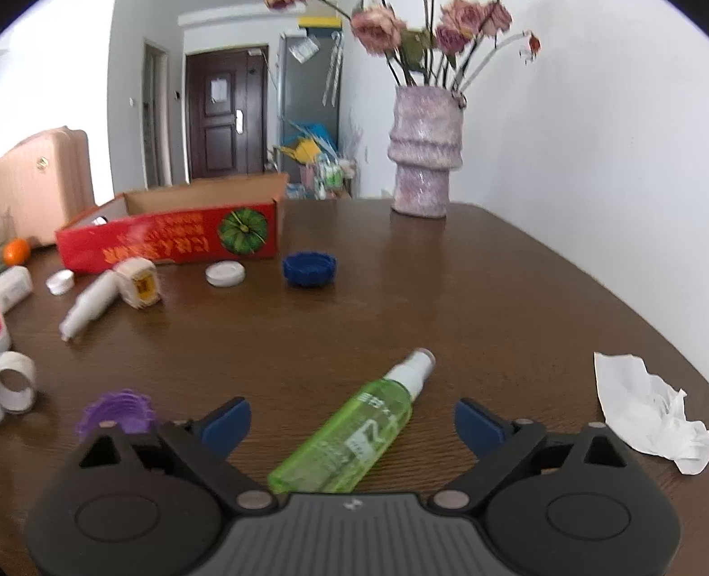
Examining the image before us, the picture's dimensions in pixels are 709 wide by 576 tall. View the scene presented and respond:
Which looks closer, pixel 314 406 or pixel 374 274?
pixel 314 406

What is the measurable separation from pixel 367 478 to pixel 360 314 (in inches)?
6.26

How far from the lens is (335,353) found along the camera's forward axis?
24.4 centimetres

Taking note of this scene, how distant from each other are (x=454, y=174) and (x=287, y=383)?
811mm

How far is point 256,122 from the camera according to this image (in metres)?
4.139

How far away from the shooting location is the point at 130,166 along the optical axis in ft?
8.339

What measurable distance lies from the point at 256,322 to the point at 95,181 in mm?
2946

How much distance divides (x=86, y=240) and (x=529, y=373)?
1.677ft

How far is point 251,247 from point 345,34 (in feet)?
9.421

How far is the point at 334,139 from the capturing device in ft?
9.340

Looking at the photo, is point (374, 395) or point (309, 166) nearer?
point (374, 395)

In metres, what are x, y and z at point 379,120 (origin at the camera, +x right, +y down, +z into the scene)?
(0.125, -0.870, 1.585)

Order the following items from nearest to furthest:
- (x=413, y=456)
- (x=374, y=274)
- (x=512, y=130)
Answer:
(x=413, y=456) < (x=374, y=274) < (x=512, y=130)

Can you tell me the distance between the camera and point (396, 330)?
27.5 centimetres

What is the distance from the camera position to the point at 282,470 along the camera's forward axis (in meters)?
0.130

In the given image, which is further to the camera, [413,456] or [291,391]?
[291,391]

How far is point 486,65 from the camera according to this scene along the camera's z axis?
62.5 cm

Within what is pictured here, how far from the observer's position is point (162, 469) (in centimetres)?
6.9

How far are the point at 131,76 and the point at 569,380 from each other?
3674 mm

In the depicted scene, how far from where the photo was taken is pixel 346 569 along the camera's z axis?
3.5cm

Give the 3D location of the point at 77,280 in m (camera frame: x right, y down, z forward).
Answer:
(-0.375, -0.022, 0.341)

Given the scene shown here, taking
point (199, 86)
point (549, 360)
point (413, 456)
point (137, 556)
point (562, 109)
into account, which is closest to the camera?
point (137, 556)

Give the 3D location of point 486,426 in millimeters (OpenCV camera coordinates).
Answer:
(44, 45, 98)
